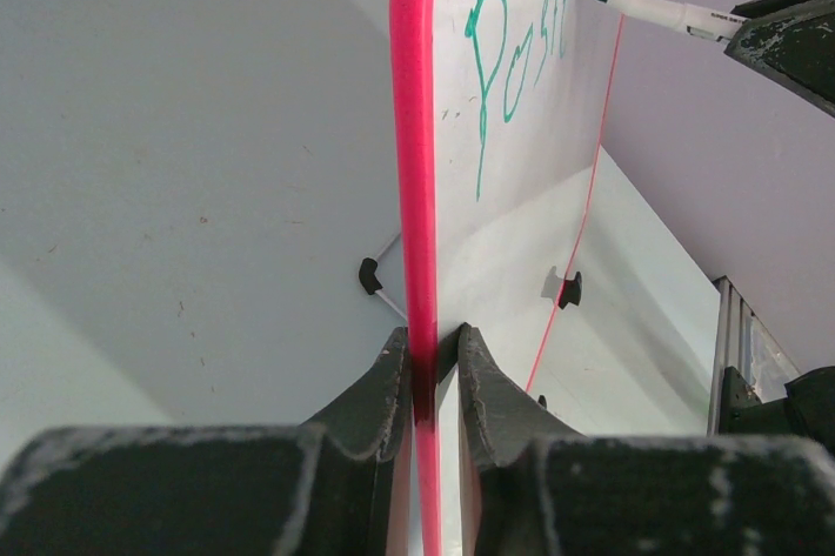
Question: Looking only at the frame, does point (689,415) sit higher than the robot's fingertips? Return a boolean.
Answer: false

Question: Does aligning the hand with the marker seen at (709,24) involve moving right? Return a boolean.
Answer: true

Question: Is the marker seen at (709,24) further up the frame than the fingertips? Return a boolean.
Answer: true

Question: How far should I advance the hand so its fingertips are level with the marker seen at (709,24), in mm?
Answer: 119

